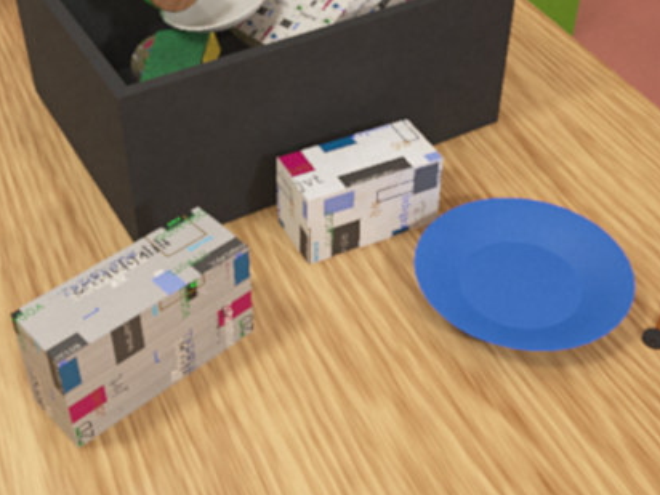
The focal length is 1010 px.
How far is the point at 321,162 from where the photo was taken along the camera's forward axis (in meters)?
0.88

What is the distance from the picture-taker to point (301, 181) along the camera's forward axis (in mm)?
860

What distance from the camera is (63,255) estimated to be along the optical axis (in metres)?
0.90

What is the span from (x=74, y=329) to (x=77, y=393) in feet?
0.15

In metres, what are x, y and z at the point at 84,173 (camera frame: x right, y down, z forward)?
(-0.242, -0.072, 0.986)

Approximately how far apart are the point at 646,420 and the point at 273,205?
1.247ft

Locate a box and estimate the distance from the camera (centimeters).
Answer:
(135,324), 72.4 centimeters

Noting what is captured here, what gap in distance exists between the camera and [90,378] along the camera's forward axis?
0.72m

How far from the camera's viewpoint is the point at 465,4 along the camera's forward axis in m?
0.92

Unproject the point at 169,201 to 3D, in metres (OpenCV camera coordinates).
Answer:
(-0.141, -0.041, 0.880)

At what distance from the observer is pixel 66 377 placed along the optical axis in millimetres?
701

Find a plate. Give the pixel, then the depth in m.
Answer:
(524,274), 0.884 m

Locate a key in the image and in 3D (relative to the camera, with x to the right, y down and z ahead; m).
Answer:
(657, 334), at (0.267, 0.070, 0.837)

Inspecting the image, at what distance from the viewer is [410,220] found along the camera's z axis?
92.1 cm

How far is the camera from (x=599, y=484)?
737mm
